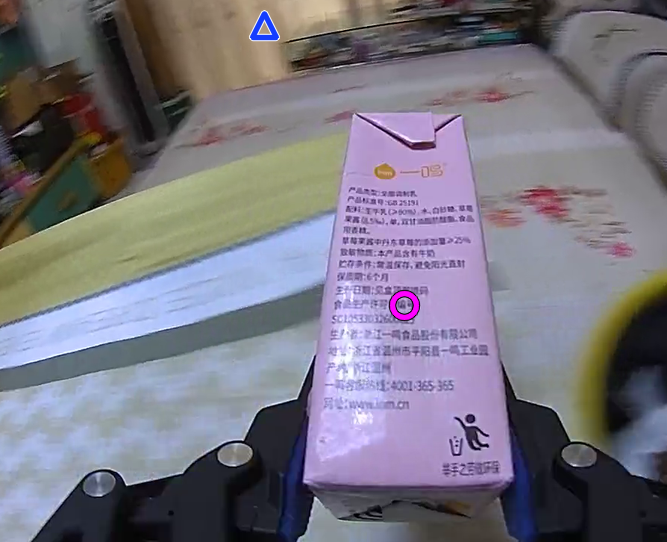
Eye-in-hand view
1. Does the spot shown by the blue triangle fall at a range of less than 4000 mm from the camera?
yes
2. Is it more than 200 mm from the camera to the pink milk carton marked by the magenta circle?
no
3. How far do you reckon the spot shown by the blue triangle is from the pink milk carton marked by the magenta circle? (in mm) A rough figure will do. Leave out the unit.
2903
